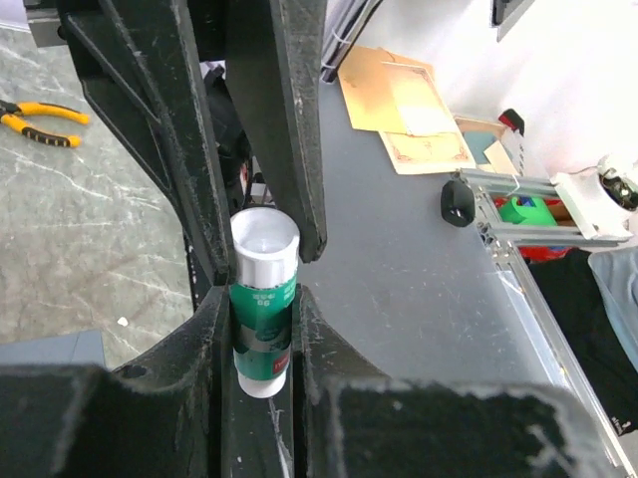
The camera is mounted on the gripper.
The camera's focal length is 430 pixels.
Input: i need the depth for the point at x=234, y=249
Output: 0.104 m.
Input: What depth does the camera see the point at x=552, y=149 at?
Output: 1.894 m.
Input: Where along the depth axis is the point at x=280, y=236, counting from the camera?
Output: 0.110 m.
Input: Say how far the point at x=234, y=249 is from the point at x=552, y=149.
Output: 2.089 m.
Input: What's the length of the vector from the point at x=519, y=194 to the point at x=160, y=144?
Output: 0.886 m.
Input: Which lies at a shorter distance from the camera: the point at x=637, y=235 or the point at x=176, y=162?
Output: The point at x=176, y=162.
